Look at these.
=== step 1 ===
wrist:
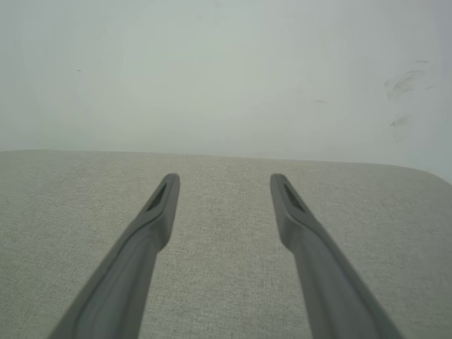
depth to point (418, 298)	22.0 centimetres
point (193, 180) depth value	39.5 centimetres
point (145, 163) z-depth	46.2 centimetres
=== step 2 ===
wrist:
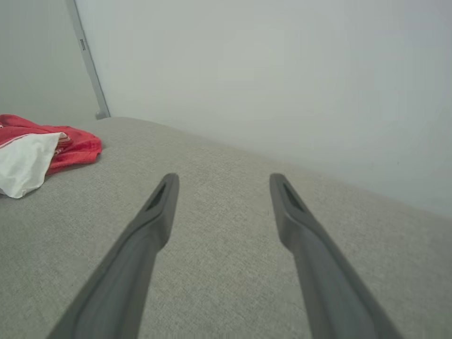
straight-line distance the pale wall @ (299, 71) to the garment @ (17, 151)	51.6 centimetres
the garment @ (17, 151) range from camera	33.4 centimetres
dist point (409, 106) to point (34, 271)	57.2 centimetres
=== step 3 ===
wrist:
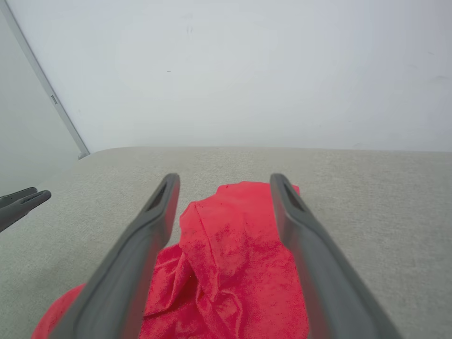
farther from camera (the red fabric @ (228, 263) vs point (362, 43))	point (362, 43)
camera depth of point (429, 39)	42.3 centimetres
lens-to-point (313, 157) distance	40.9 centimetres
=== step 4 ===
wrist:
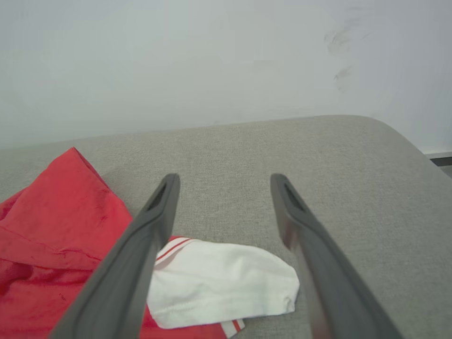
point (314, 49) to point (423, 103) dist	37.8 centimetres
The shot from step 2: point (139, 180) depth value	33.3 centimetres
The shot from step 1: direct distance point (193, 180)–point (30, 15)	65.1 centimetres
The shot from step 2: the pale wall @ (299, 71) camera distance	46.5 centimetres
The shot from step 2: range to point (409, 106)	38.7 centimetres
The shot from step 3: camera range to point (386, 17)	43.2 centimetres
